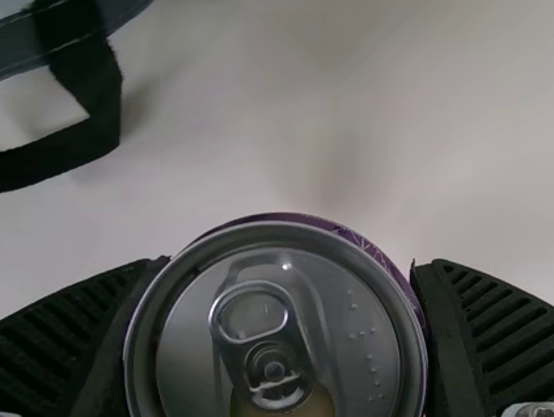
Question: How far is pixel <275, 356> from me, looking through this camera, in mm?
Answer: That's 88 mm.

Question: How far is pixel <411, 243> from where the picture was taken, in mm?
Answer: Roughly 308 mm.

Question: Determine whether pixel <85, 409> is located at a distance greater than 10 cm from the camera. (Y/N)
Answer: N

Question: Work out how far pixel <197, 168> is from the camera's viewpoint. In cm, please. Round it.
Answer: 33 cm or so.

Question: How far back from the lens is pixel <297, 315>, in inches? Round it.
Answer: Close to 4 in.

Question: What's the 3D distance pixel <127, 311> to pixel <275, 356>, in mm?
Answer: They're about 31 mm apart.

